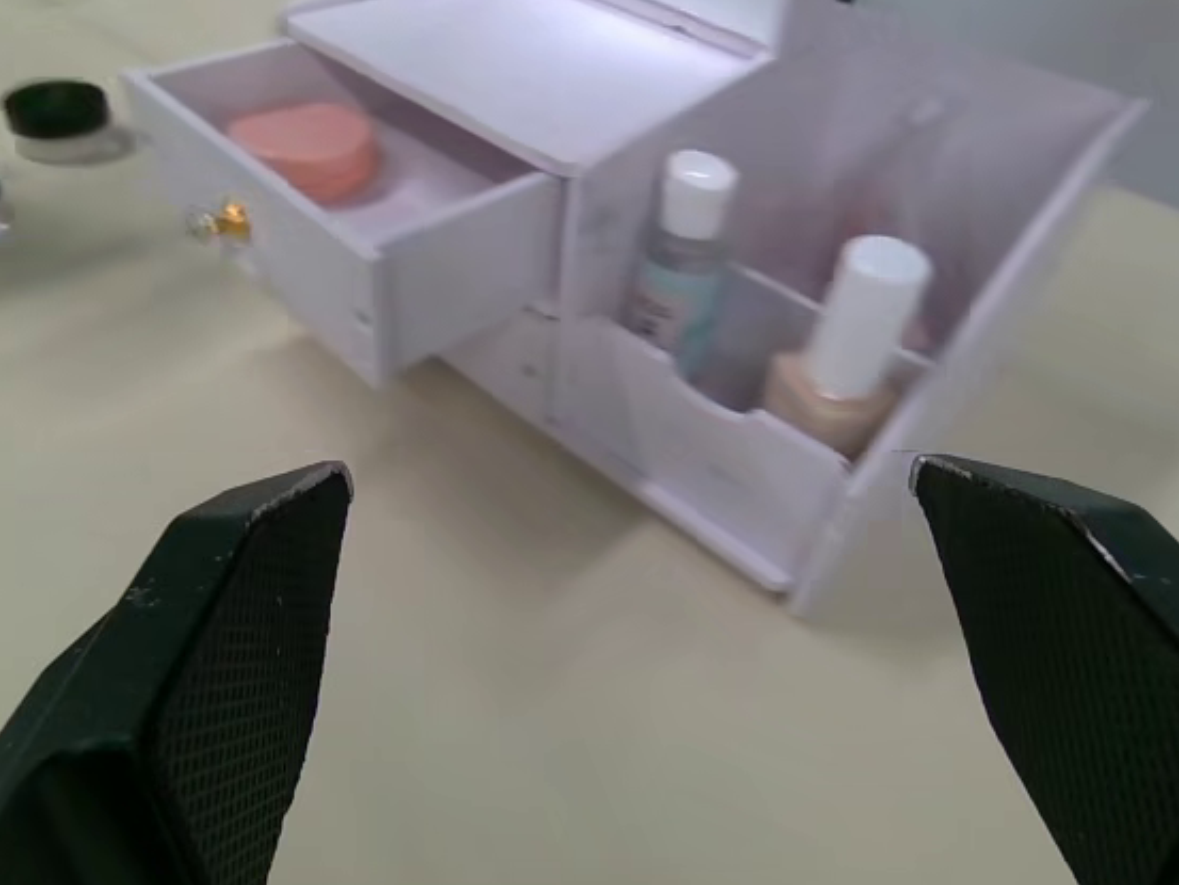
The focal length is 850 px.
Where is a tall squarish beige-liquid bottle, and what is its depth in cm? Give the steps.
Pixel: (828, 387)
Edge pixels: (803, 429), (919, 250)
Apparent size = √((919 − 803)² + (429 − 250)²) = 213 px
Physical size ≈ 6.2 cm
Depth = focal length × physical size / apparent size = 850 × 6.2 / 213 = 24.7 cm
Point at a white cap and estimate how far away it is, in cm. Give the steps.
Pixel: (881, 284)
Edge pixels: (837, 397), (896, 239)
Apparent size = √((896 − 837)² + (397 − 239)²) = 169 px
Physical size ≈ 4.8 cm
Depth = focal length × physical size / apparent size = 850 × 4.8 / 169 = 24.1 cm
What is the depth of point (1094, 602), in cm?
6.9
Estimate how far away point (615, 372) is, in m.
0.29
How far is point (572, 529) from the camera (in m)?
0.30
